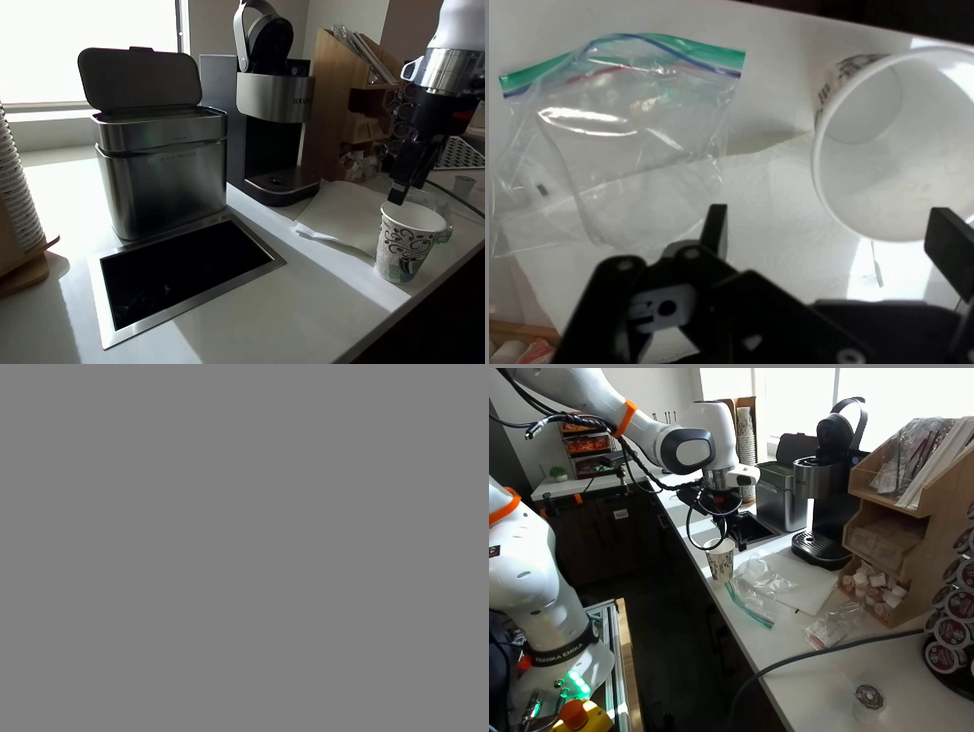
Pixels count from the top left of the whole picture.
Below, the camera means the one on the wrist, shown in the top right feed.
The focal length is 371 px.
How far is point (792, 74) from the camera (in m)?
0.25
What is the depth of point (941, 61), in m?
0.15
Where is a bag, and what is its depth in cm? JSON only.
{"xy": [621, 142], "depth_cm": 27.5}
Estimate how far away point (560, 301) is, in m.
0.34
